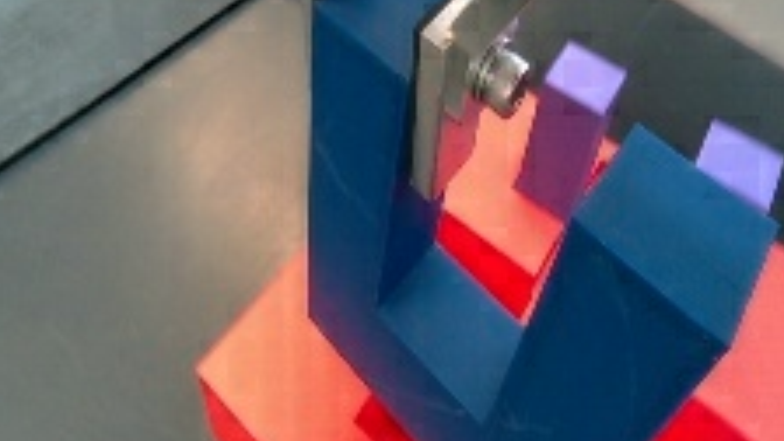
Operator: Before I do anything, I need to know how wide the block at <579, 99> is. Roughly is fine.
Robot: For the block at <579, 99>, the width is 3cm.
